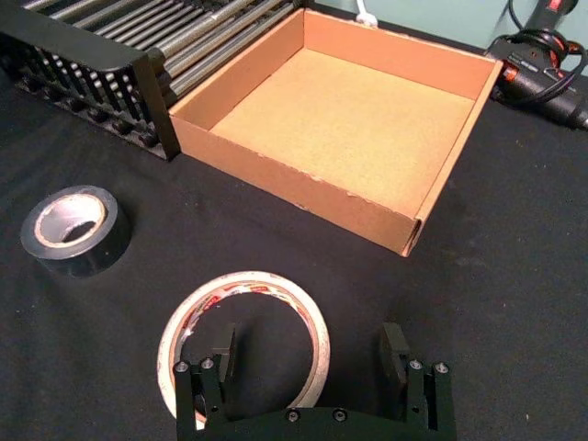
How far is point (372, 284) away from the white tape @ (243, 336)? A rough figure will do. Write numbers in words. three inches
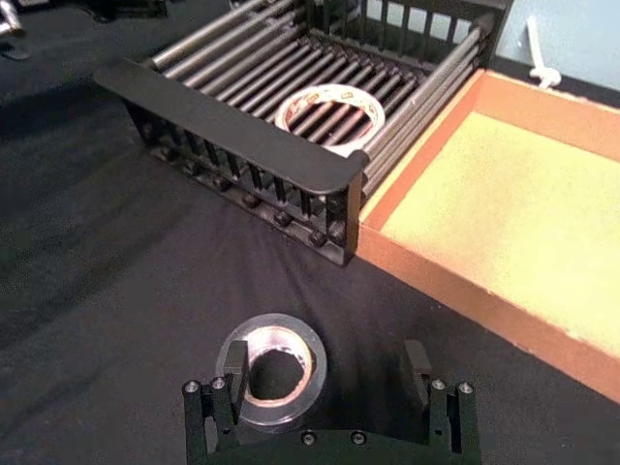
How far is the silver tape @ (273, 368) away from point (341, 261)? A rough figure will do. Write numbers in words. three inches
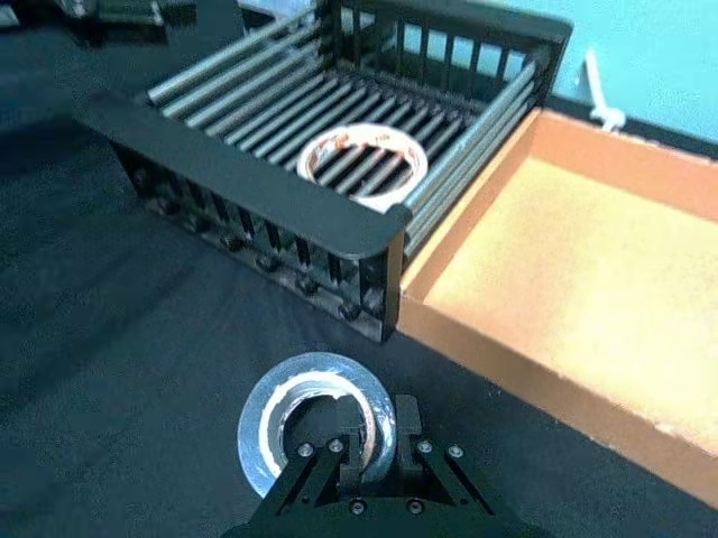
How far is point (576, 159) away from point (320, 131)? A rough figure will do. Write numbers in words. eight inches
